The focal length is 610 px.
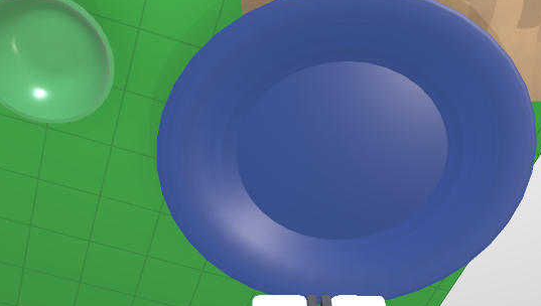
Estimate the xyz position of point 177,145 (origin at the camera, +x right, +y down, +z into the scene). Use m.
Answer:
(-0.065, -0.005, 0.423)

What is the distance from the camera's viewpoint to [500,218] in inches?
17.65

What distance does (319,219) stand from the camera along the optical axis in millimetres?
471

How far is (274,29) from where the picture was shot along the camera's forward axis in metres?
0.379

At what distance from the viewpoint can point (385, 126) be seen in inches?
16.78

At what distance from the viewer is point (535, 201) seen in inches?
60.99

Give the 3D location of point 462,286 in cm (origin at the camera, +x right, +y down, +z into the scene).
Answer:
(53.5, 37.1, 170.5)

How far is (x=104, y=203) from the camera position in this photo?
0.472m

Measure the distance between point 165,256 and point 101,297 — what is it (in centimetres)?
7.7

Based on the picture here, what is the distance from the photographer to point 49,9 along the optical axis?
0.386 meters

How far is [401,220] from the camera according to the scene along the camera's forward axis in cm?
46.9
